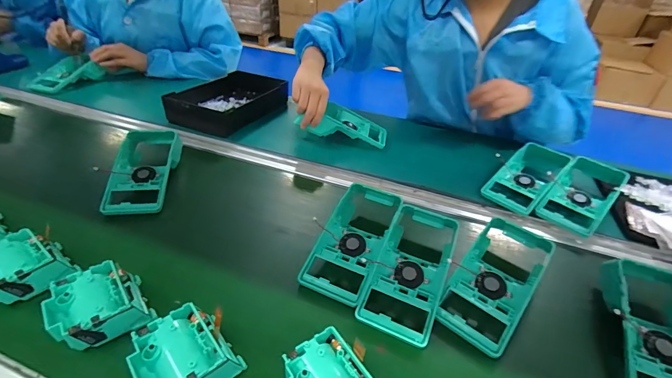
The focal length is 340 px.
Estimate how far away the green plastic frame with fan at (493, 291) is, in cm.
41.2
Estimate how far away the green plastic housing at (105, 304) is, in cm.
33.8
